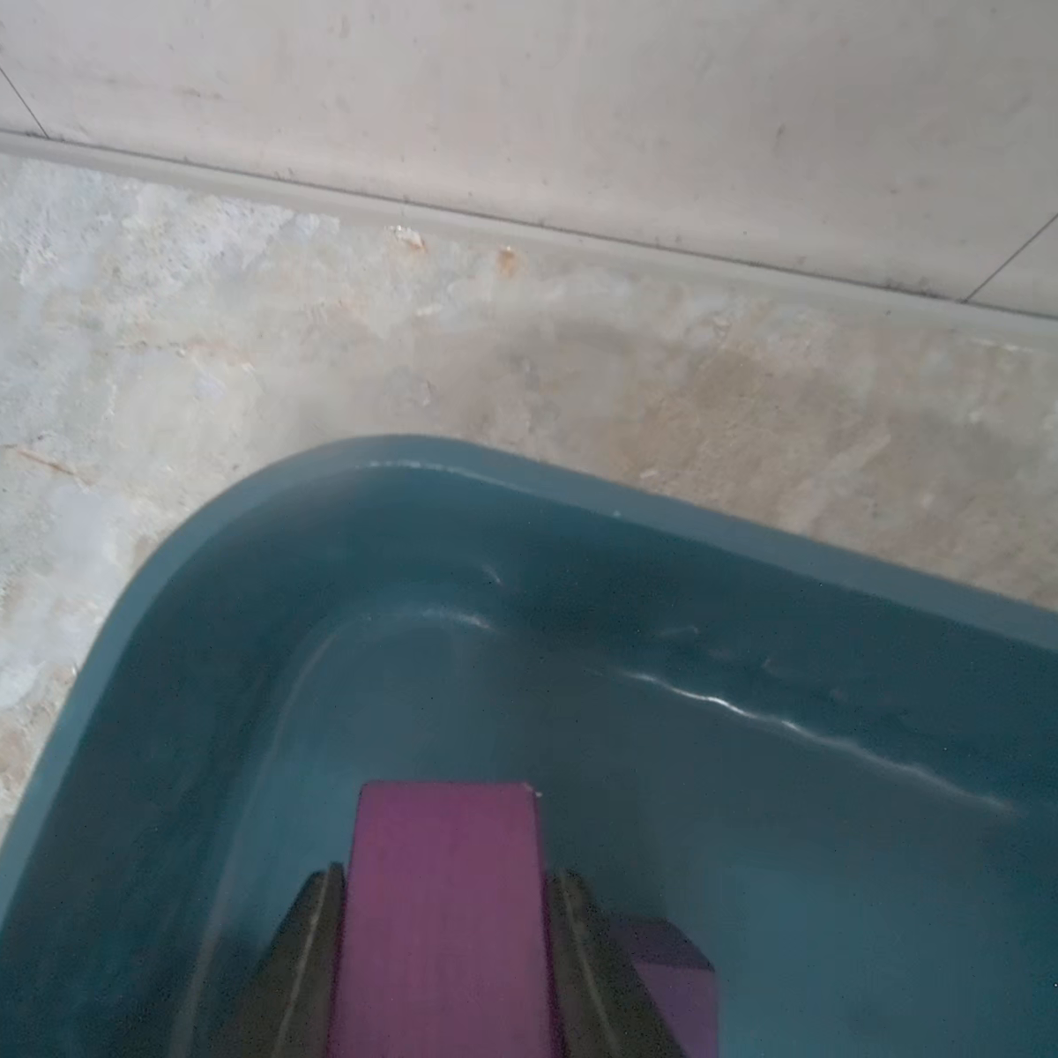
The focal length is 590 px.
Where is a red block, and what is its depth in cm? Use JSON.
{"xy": [442, 989], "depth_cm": 7.1}
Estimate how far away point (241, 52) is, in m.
0.168
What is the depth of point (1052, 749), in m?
0.115
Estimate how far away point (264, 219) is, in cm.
19.0
